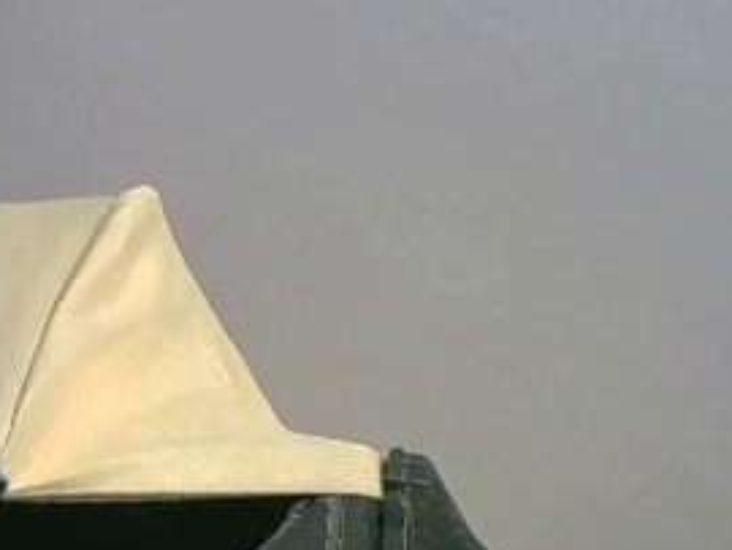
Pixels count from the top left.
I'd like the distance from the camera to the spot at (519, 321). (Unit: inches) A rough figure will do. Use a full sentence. The spot at (519, 321) lies at roughly 26 inches from the camera.
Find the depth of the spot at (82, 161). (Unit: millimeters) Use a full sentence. The spot at (82, 161) is at a depth of 764 millimeters.
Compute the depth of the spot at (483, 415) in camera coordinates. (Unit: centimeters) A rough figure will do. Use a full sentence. Seen from the camera, the spot at (483, 415) lies at a depth of 66 centimeters.
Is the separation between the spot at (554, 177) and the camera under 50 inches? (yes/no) yes
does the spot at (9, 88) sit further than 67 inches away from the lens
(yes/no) no
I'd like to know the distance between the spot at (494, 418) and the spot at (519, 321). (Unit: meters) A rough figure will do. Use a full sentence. As the crow flies, the spot at (494, 418) to the spot at (519, 321) is 0.06 meters.
